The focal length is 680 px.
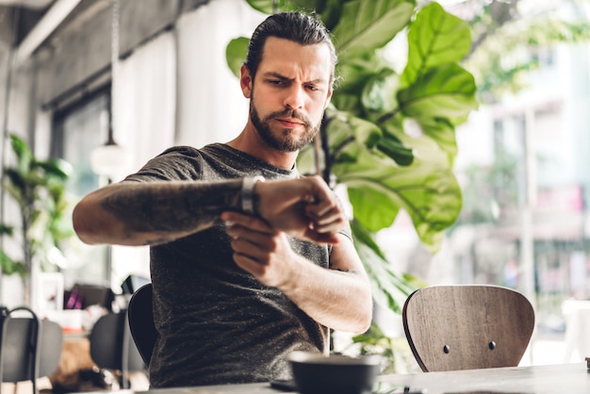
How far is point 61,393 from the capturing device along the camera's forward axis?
15.4 feet

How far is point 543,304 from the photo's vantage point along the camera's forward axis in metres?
4.18

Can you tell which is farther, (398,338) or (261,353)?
(398,338)

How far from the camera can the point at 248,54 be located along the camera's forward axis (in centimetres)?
164

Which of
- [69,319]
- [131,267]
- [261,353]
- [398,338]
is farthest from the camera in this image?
[131,267]

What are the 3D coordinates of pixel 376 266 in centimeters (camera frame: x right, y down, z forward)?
(30, 25, 249)

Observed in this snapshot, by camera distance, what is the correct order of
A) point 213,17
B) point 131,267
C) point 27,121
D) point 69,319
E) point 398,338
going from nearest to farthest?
point 398,338, point 69,319, point 213,17, point 131,267, point 27,121

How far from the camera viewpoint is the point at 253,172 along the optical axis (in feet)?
5.17

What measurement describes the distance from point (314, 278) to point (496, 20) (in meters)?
3.56

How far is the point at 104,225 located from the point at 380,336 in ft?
5.63

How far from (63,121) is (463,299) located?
29.0 feet

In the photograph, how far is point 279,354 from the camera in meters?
1.37

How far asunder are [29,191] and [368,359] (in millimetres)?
6702

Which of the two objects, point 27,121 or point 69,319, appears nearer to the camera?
point 69,319

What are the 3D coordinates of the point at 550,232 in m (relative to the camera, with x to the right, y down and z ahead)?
(1.59, 0.22, 4.25)

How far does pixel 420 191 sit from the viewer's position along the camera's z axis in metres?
2.72

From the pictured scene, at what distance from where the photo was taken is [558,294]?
4133mm

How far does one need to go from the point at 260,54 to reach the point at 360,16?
112cm

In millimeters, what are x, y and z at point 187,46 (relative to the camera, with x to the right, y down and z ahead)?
(-934, -1301, 5918)

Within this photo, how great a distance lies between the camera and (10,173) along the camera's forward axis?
6867 mm

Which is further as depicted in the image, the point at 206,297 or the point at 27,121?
the point at 27,121

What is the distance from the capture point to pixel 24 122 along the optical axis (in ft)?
31.3

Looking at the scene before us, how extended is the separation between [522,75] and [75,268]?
6.58 m
